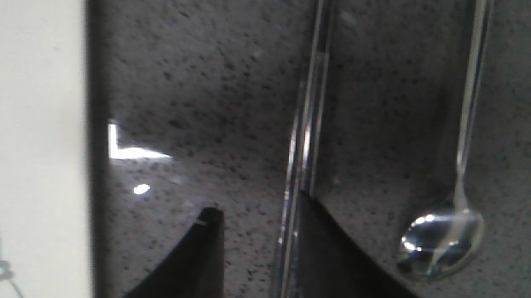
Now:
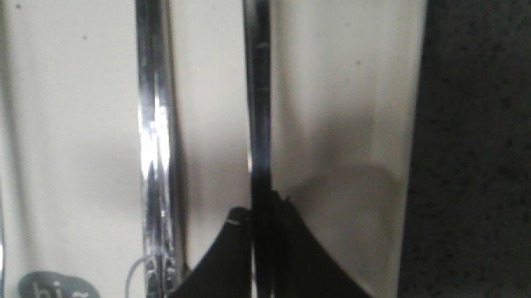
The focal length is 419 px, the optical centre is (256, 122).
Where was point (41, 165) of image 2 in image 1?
out of view
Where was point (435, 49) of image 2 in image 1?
[111, 36]
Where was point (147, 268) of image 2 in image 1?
out of view
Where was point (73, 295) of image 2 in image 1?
out of view
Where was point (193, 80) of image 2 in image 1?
out of view
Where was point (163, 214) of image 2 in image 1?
out of view
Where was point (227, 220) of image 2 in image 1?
on the gripper
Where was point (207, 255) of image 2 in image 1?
on the gripper
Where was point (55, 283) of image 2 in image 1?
out of view
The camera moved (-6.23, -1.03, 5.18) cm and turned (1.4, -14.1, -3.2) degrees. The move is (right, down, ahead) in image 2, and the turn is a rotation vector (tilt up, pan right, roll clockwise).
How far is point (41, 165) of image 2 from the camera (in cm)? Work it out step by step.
In image 1: out of view, so can't triangulate
Depth by eye ≈ 14.4 cm
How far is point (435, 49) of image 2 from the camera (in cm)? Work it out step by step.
In image 1: (111, 36)
Lens distortion: small
With the camera's turn undone = (111, 36) rotated by (-1.4, 14.1, 3.2) degrees = (224, 46)
Parallax in x = 224 − 435 = -211 px
Pixels from centre = 224 − 256 = -32 px
Depth = (focal length × move right − pixels from centre × move ahead) / parallax = (419 × (-6.23) − (-32) × 5.18) / (-211) = (-2610.37 − (-165.76)) / (-211) = -2444.61 / (-211) = 11.6 cm
